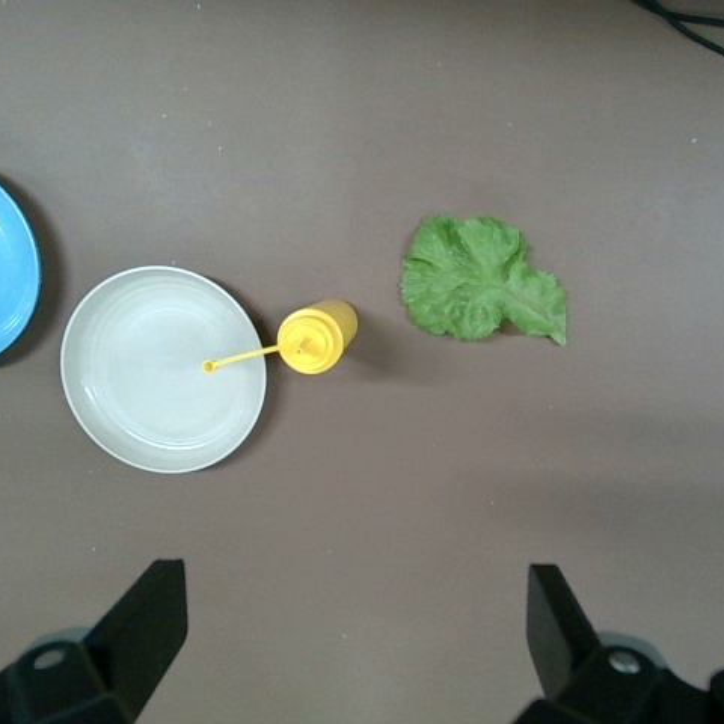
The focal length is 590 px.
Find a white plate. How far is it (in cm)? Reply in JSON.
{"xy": [144, 331], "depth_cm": 56.0}
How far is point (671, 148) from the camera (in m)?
0.523
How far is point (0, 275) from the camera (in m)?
0.552
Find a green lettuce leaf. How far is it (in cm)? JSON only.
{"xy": [468, 278], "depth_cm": 53.5}
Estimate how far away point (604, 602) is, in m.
0.595
